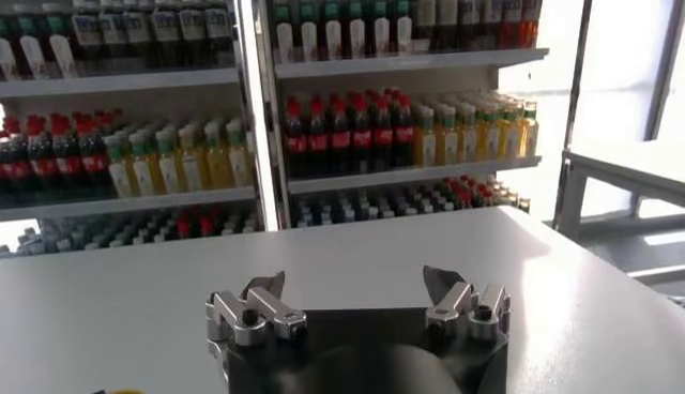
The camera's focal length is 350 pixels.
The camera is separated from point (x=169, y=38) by 101.3 centimetres.
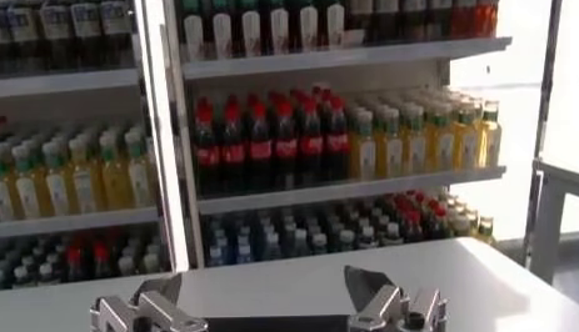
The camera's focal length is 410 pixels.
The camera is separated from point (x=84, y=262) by 109.1 centimetres.
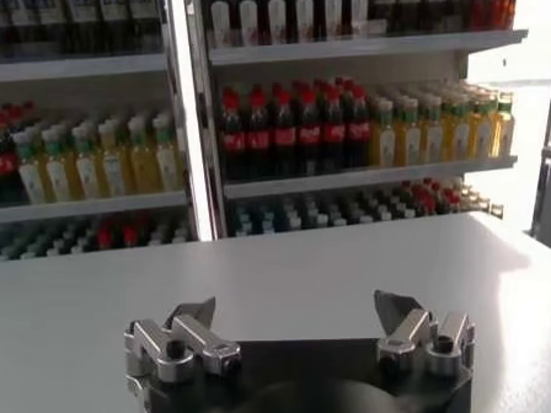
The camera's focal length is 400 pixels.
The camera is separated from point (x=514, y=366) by 33.9 centimetres.
